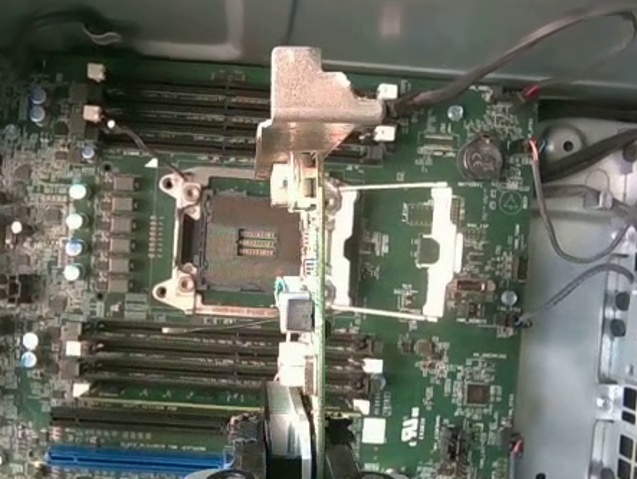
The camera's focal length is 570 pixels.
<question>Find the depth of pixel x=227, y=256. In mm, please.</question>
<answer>288 mm</answer>
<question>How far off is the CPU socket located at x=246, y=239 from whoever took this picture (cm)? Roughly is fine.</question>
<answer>29 cm</answer>
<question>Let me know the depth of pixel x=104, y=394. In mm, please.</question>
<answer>259 mm</answer>
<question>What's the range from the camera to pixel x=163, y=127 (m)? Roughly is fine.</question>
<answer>0.29 m</answer>
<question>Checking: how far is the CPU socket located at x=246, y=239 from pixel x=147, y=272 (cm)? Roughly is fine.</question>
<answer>5 cm</answer>
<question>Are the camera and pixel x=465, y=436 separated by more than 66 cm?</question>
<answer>no</answer>
